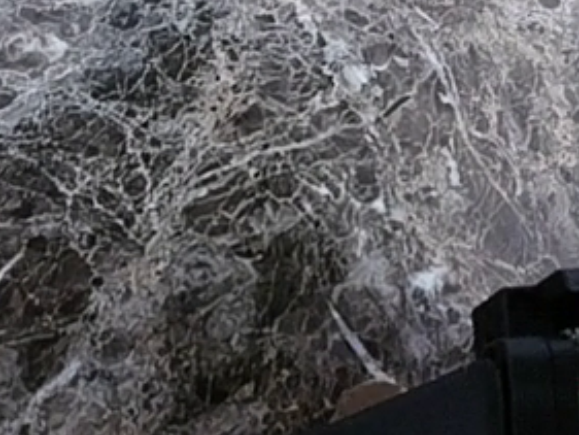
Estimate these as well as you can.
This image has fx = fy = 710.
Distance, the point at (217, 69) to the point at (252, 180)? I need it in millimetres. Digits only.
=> 43
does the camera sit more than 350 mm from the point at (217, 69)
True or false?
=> False.
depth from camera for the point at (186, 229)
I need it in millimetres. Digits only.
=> 216
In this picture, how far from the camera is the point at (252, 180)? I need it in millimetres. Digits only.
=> 230
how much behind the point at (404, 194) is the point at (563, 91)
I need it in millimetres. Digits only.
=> 54
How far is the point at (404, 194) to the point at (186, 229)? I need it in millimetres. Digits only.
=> 81
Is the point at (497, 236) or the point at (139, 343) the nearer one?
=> point at (139, 343)
